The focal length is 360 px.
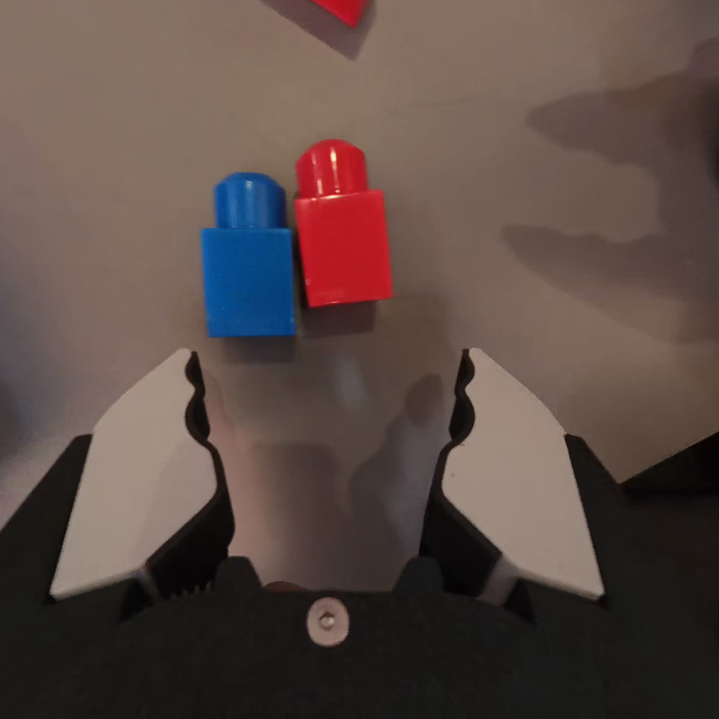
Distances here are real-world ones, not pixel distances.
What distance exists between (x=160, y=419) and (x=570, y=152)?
7.73 inches

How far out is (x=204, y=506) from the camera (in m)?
0.065

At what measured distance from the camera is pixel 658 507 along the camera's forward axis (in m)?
0.201

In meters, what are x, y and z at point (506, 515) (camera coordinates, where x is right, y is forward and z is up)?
(0.027, 0.068, -0.029)

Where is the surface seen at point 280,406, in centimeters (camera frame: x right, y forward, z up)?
(-3.8, 16.5, -2.2)

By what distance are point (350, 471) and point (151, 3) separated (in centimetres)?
20.9

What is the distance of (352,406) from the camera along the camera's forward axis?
17.1 cm

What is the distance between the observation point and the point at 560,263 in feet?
0.578

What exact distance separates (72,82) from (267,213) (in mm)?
96

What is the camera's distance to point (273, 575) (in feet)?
0.578

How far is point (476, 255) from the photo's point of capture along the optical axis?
17.0 centimetres

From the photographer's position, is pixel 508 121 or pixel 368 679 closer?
pixel 368 679

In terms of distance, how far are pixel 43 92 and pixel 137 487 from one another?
16.5 centimetres

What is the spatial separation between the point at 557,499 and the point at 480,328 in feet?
0.368

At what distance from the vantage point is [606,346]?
18.6 centimetres

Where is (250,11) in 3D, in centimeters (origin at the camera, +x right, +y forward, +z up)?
(-4.3, 14.2, 13.6)

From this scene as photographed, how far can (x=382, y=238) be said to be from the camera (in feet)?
0.432

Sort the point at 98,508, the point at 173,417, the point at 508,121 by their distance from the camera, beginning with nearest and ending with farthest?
the point at 98,508
the point at 173,417
the point at 508,121

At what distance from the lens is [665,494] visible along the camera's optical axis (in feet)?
0.670

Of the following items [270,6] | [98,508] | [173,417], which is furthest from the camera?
[270,6]

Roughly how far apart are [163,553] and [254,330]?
8.4 centimetres

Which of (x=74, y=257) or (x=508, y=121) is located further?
(x=508, y=121)

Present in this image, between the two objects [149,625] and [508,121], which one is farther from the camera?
[508,121]
